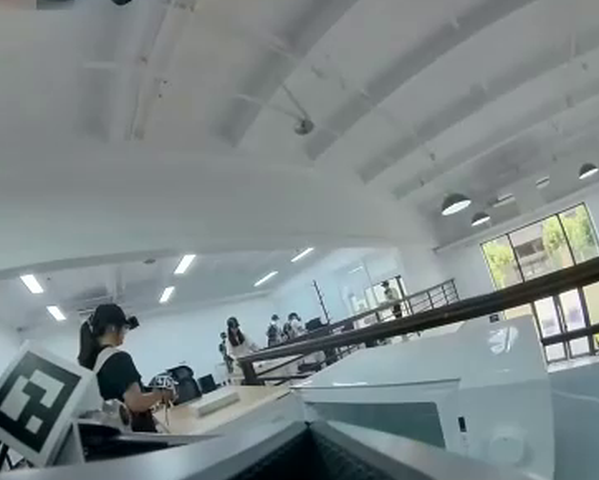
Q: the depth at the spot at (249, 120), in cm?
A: The spot at (249, 120) sits about 291.3 centimetres away.
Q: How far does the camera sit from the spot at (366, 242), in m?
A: Around 4.507 metres.
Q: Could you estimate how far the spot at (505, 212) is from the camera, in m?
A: Its depth is about 4.863 metres.
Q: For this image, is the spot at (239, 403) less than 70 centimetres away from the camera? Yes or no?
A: No.
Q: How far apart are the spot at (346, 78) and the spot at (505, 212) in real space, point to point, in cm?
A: Just about 469.0 centimetres.
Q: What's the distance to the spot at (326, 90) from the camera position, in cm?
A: It's roughly 306.1 centimetres from the lens.
